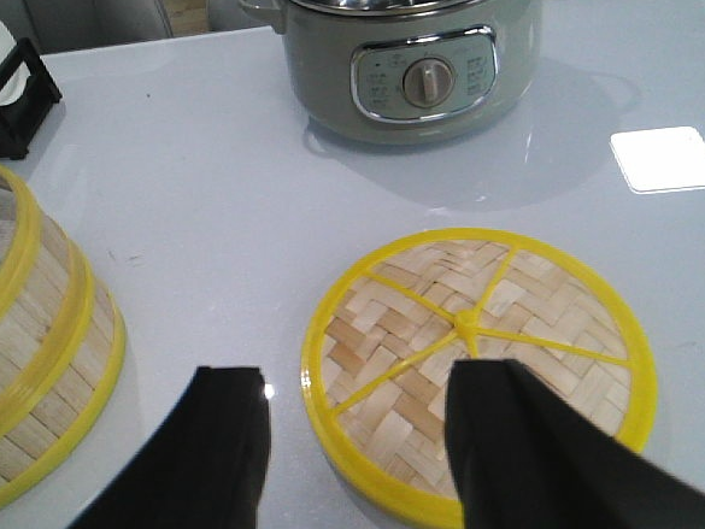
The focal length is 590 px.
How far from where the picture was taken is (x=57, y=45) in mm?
899

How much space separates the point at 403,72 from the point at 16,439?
1.216 feet

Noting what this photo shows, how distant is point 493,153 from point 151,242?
318mm

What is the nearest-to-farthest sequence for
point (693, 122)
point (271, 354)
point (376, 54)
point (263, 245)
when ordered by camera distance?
point (271, 354) → point (376, 54) → point (263, 245) → point (693, 122)

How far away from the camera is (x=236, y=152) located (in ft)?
1.95

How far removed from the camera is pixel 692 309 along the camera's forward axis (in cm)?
41.2

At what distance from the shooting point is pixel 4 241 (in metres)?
0.39

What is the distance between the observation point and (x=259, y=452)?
0.331 ft

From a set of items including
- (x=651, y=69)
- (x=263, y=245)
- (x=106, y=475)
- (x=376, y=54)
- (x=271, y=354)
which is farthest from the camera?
(x=651, y=69)

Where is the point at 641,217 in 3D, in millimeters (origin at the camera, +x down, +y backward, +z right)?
(-37, -470, 226)

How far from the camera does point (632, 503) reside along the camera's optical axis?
70 mm

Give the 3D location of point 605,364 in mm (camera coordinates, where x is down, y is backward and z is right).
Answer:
(60, -365, 152)

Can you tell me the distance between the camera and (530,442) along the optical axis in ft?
0.29

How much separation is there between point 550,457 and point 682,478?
1.036 ft

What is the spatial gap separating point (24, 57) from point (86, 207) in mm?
215

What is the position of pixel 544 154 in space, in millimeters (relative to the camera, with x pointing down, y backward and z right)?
(-98, -533, 171)

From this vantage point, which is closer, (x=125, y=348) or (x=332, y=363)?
(x=332, y=363)

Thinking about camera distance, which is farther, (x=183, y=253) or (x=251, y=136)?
(x=251, y=136)

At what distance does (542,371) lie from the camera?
35.6 centimetres

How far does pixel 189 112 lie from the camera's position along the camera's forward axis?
2.137 ft

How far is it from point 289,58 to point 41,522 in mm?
412

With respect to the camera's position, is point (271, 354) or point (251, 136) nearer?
point (271, 354)

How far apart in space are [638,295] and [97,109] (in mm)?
594
